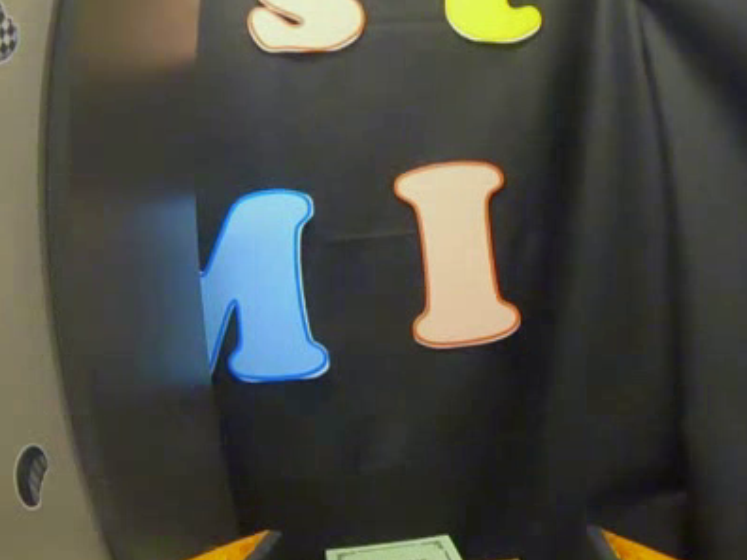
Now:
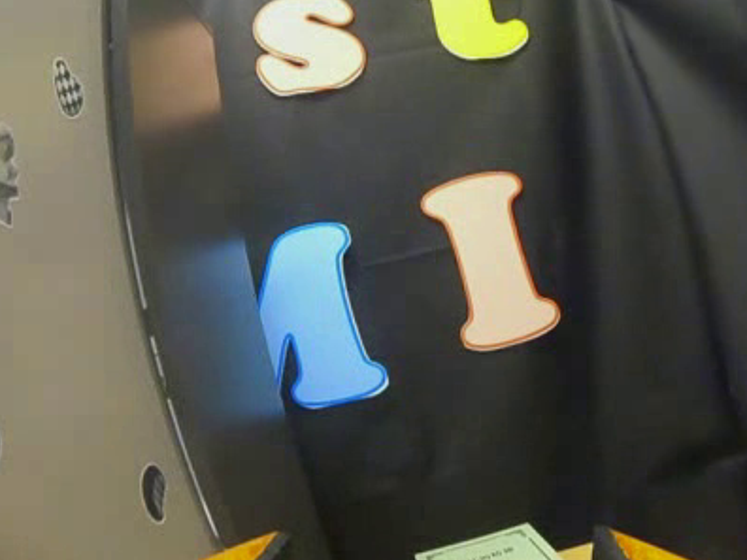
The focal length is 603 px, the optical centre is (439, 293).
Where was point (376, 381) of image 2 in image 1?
[316, 363]
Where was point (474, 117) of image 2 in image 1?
[468, 102]
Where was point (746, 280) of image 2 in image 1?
[720, 316]
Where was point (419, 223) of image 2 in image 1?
[389, 204]
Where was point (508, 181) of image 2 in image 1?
[490, 175]
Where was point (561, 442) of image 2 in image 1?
[497, 454]
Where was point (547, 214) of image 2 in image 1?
[526, 215]
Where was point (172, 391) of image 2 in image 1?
[73, 363]
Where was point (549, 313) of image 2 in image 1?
[509, 319]
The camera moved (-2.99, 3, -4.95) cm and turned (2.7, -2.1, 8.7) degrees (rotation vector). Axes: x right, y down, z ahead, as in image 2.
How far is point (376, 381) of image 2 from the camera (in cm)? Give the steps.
In image 1: (316, 363)
Lens distortion: too large to triangulate
Estimated depth: about 89.4 cm
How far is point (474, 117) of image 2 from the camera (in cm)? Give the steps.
In image 1: (468, 102)
Lens distortion: too large to triangulate
Estimated depth: about 94.8 cm
